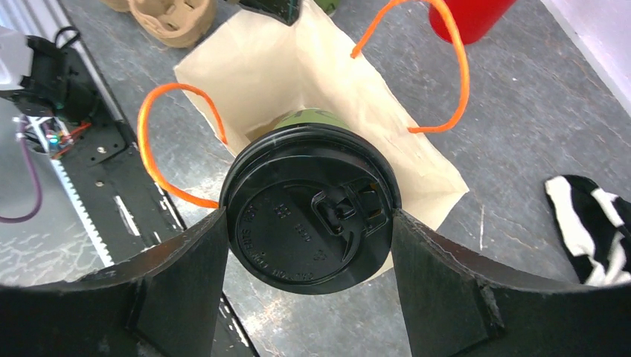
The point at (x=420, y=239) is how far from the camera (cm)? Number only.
10.5
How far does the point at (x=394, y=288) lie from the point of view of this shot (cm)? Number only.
48.5
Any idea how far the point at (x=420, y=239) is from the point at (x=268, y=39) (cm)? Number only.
23.3
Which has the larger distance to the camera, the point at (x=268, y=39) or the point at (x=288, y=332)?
point at (x=288, y=332)
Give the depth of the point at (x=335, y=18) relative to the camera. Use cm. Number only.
54.0
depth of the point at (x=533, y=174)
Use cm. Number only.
50.8
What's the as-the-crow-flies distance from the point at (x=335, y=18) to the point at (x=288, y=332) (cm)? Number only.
50.9
